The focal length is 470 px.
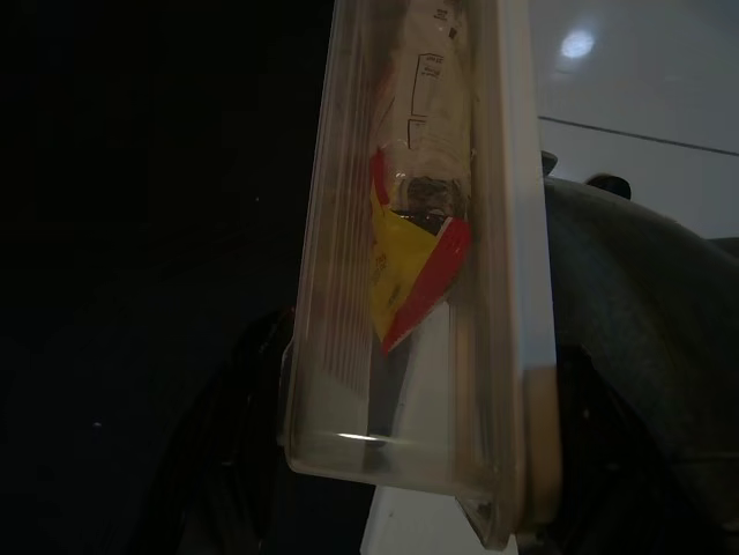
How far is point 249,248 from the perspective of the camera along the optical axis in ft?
1.000

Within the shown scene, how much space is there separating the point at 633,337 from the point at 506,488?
53mm

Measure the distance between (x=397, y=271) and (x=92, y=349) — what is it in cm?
24.5

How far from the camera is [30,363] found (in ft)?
0.896

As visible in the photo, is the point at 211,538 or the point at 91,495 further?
the point at 91,495

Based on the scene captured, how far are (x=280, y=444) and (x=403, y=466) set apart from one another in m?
0.029

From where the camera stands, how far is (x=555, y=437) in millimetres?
86

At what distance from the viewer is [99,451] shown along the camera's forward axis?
27.0cm

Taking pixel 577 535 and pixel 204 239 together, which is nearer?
pixel 577 535

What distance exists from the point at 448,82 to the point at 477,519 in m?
0.117

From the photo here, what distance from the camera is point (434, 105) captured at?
13.5 cm

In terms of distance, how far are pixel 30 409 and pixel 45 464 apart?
0.033 m

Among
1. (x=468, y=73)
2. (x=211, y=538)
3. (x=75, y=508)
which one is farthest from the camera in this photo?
(x=75, y=508)

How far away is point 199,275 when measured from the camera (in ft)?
0.970

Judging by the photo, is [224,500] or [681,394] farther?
[681,394]

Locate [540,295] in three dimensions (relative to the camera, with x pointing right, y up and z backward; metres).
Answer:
(0.034, -0.004, -0.098)

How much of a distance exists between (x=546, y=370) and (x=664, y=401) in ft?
0.104

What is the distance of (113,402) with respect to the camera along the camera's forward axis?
27.6cm

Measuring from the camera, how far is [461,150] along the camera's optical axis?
0.432 ft

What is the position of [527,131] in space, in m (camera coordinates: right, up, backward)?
(0.037, 0.037, -0.118)

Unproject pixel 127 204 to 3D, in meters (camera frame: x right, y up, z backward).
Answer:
(-0.163, 0.048, -0.298)

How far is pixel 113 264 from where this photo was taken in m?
0.288

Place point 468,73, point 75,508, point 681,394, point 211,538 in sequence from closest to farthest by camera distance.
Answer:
point 211,538 → point 681,394 → point 468,73 → point 75,508
